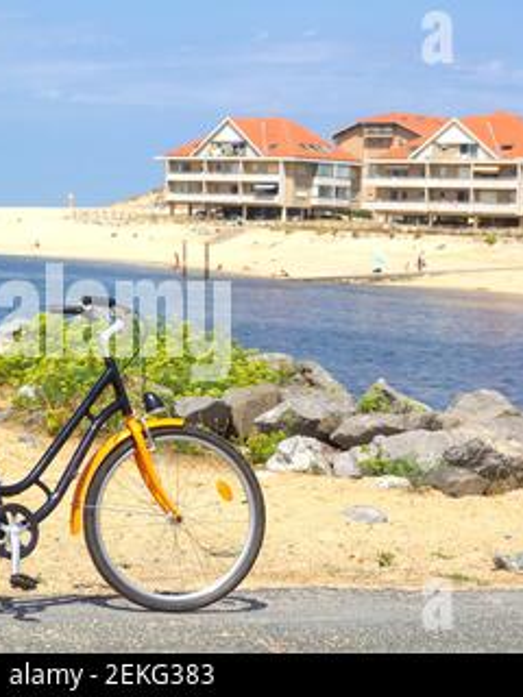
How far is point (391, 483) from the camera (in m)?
11.977
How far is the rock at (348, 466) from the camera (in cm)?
1273.8
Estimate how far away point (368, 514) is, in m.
10.367
